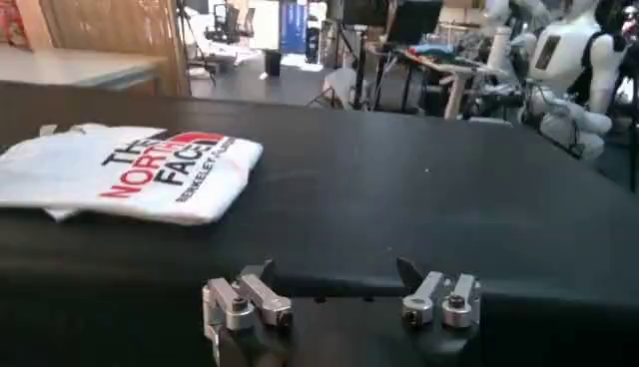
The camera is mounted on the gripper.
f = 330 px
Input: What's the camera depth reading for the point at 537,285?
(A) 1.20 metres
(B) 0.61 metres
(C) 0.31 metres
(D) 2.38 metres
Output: C
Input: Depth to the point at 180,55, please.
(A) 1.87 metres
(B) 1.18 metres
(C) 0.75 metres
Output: B
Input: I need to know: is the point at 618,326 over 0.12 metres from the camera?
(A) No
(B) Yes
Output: B
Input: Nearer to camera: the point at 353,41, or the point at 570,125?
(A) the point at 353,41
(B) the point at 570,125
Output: B
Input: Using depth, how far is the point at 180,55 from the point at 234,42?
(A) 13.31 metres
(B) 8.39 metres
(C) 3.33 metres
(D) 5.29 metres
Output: D
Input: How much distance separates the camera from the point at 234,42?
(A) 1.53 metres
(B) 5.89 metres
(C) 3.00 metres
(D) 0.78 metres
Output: B
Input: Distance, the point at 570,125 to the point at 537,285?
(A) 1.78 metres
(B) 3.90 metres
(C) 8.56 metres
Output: A
